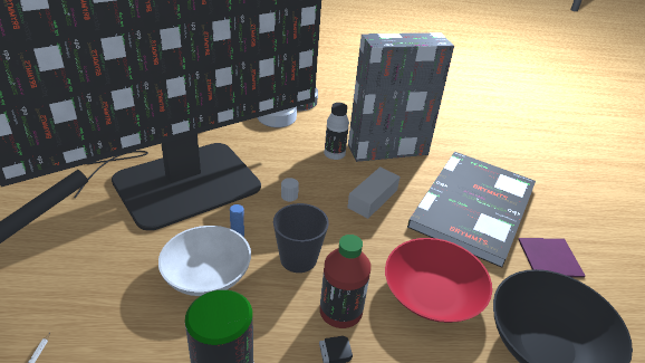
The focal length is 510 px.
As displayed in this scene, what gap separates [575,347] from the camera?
70.3cm

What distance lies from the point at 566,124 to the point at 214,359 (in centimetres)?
99.7

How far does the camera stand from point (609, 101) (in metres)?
1.315

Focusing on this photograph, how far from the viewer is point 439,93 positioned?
0.962m

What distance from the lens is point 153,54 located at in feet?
2.467

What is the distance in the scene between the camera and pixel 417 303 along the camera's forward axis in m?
0.748

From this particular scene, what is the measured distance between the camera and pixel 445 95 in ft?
4.159

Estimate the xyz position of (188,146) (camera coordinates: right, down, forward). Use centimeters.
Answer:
(-22.9, -6.0, 89.1)

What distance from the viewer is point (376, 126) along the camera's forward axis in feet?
3.200

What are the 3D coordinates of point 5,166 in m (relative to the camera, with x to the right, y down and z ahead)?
(-0.430, -0.021, 0.725)

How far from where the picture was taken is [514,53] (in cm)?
151.7

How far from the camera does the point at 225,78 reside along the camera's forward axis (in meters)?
0.845

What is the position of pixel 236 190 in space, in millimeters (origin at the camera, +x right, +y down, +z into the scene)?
(-150, 14, 910)
